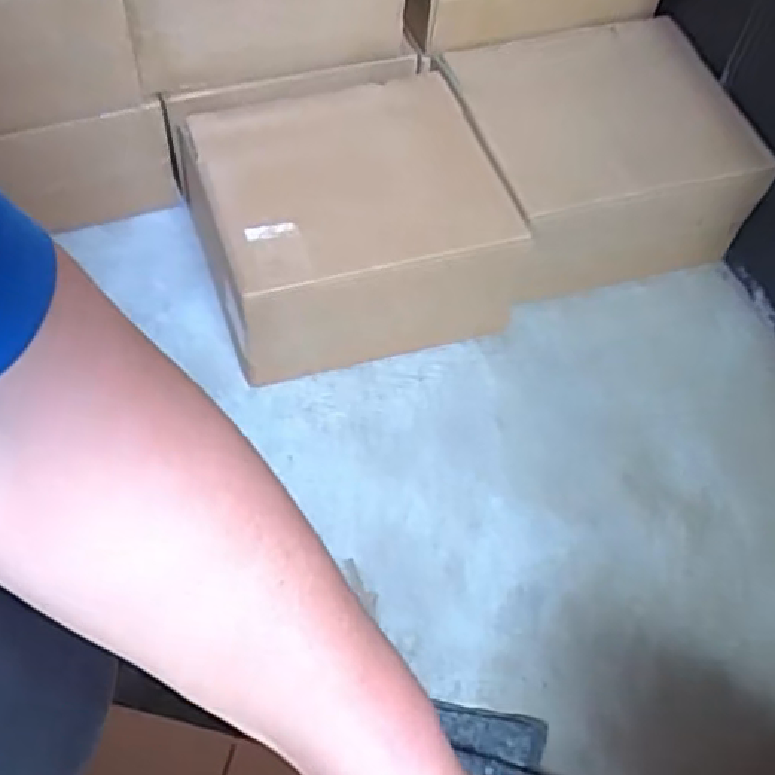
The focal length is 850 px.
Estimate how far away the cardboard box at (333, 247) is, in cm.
80.4
